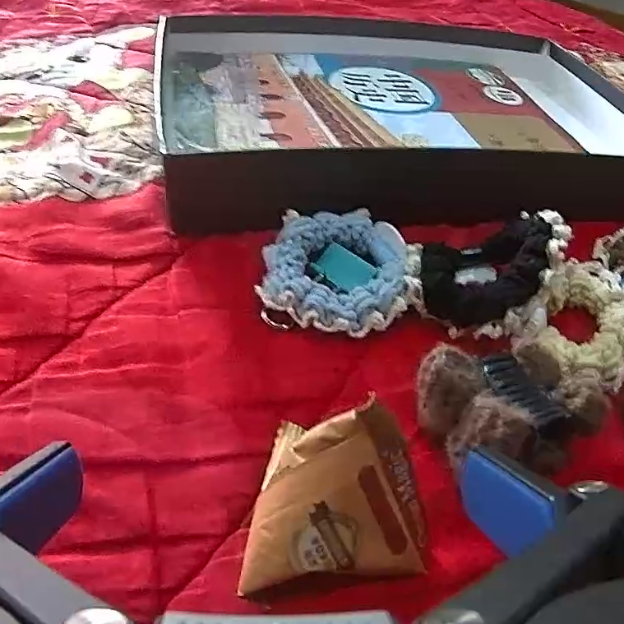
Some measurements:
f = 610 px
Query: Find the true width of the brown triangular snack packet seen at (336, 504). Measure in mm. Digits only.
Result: 41
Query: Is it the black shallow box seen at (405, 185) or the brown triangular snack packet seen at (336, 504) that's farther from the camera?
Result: black shallow box
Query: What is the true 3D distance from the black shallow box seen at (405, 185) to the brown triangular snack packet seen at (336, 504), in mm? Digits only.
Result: 170
